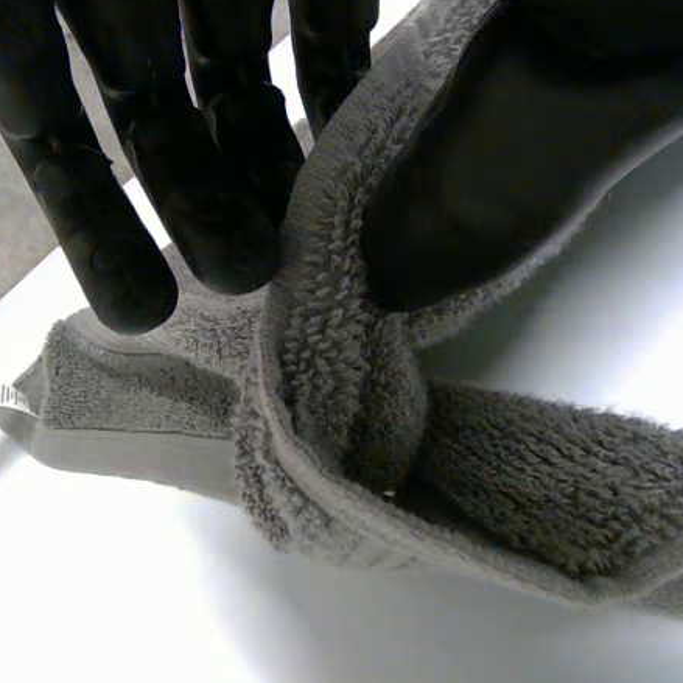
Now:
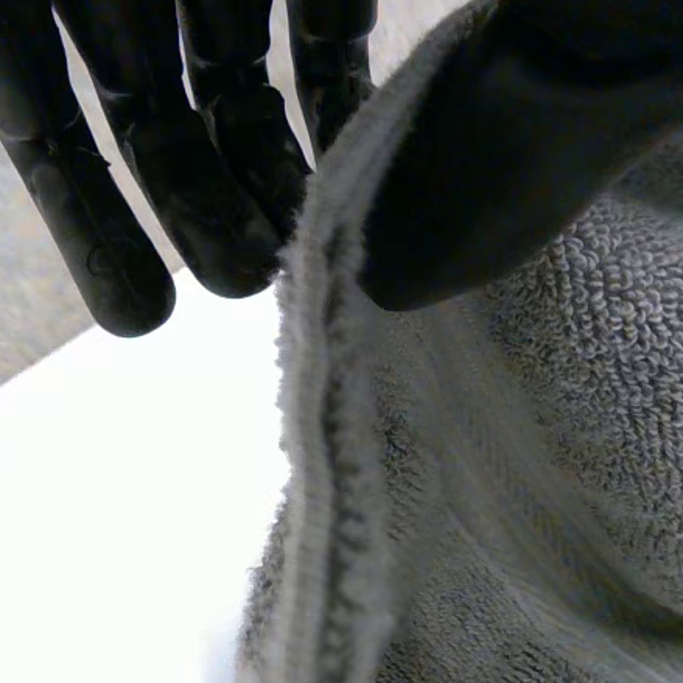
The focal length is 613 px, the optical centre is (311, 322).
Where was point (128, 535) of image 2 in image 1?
out of view
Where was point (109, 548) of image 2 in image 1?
out of view
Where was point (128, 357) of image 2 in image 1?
out of view
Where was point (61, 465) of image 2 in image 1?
out of view
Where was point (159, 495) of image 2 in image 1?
out of view
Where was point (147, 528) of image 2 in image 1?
out of view
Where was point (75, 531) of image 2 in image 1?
out of view
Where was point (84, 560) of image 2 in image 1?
out of view
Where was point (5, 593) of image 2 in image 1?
out of view
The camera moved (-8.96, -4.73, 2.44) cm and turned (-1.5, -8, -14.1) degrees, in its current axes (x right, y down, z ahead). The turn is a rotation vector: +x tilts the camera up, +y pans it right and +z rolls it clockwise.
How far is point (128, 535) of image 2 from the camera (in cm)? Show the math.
In image 1: out of view, so can't triangulate
Estimated depth ≈ 32.9 cm
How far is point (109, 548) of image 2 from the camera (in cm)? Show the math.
In image 1: out of view, so can't triangulate
Estimated depth ≈ 32.7 cm
